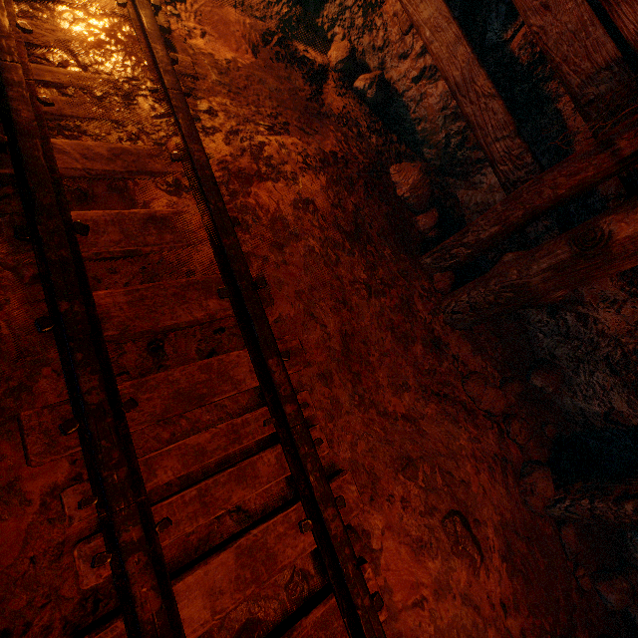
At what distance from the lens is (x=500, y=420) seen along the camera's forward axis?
2559 mm

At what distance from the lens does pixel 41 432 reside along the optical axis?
1139 millimetres

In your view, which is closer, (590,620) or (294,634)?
(294,634)

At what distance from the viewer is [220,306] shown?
1.62 metres

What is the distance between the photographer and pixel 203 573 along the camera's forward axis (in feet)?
3.99

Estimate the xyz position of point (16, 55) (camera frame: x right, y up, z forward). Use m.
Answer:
(-1.40, 1.22, 1.48)

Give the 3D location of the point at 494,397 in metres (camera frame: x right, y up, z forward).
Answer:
(1.33, -0.59, 2.42)

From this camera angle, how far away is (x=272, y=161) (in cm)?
208

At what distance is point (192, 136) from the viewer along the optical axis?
70.6 inches

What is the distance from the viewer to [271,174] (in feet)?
6.67

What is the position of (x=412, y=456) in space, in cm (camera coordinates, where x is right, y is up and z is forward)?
(59, -86, 201)

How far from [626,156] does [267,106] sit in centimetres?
222

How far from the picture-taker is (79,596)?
112 centimetres

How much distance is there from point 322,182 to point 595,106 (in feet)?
5.41

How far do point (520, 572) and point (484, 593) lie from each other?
1.43 feet

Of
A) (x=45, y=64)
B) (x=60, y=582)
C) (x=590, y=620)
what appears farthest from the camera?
(x=590, y=620)

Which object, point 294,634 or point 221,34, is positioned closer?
point 294,634

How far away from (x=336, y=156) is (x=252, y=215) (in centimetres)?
113

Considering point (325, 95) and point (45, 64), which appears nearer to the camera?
point (45, 64)

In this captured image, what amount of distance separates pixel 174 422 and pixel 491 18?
3599mm

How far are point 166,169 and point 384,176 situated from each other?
1.86 meters

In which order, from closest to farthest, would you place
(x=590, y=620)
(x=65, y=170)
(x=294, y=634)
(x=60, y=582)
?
(x=60, y=582), (x=294, y=634), (x=65, y=170), (x=590, y=620)

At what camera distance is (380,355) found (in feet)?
7.06
